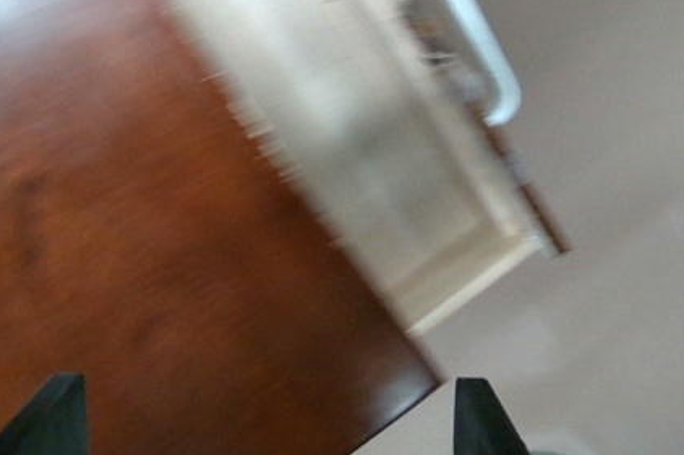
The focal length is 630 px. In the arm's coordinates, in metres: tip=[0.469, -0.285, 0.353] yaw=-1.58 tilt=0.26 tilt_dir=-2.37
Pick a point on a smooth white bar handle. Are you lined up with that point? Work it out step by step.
Smooth white bar handle: pixel (503, 106)
Going straight down, the gripper lands at: (231, 201)
Offset right in the picture ≈ 0.173 m
Offset up in the picture ≈ 0.026 m
Picture right, in the arm's axes = (cos(yaw), sin(yaw)) = (cos(-1.58), sin(-1.58)) = (-0.009, -1.000)
Picture up, in the arm's axes = (-sin(yaw), cos(yaw)) = (1.000, -0.009)
Move = offset right · picture right + offset up · picture up = 0.173 · (-0.009, -1.000) + 0.026 · (1.000, -0.009) = (0.024, -0.173) m
Target = tip + move = (0.469, -0.285) + (0.024, -0.173) = (0.493, -0.458) m
Length of the move = √(0.024² + (-0.173)²) = 0.175 m
Lined up (within 0.02 m)? 0.175 ≥ 0.02, so no
